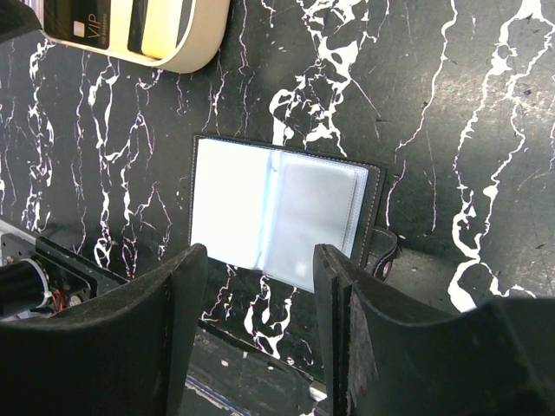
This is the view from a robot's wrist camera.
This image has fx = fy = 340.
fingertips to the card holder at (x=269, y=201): 4.4 inches
